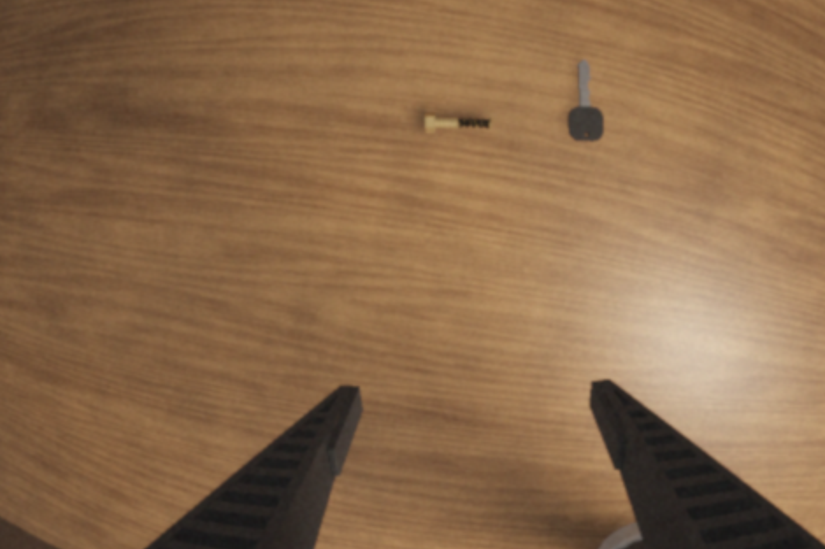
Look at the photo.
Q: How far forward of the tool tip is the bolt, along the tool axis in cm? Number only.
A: 19.5
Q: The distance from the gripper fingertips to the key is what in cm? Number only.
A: 24.1
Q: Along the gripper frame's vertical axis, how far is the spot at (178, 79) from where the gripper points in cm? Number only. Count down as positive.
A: -14.1
